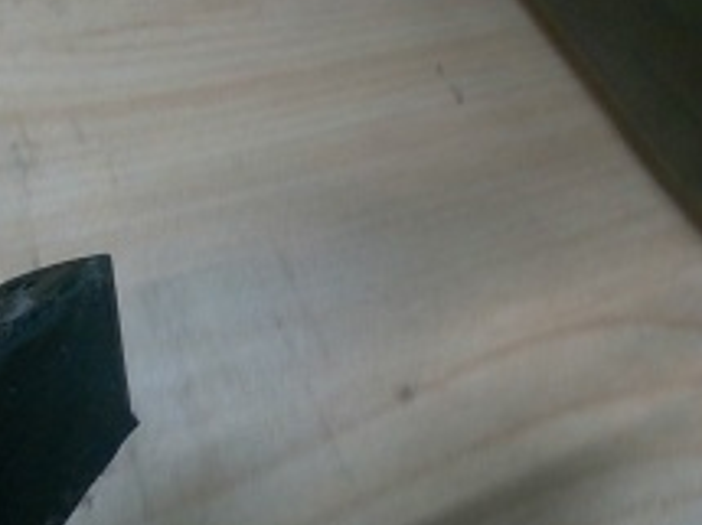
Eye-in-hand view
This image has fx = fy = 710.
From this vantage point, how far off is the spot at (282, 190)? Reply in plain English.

Estimated at 14.3 centimetres.

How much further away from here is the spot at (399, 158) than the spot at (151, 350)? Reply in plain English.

Looks like 2.3 centimetres.

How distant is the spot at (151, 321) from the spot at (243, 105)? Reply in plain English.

roughly 5.2 centimetres

